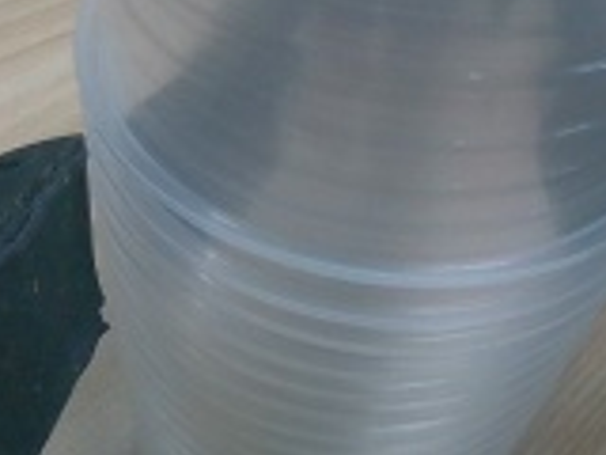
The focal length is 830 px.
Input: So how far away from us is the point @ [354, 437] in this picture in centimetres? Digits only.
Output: 10.3
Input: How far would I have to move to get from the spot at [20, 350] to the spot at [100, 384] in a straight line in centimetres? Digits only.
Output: 9.7
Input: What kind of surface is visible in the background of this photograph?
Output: A light, wood-grained surface is visible in the background.
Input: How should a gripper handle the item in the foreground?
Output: It should grip the item gently, as thin plastic may bend or crush under too much force.
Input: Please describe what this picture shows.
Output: The picture shows a close, slightly blurred view of clear, ridged plastic that resembles stacked disposable cups, with a dark object at the left edge.
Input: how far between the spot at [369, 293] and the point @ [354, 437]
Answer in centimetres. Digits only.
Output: 2.8
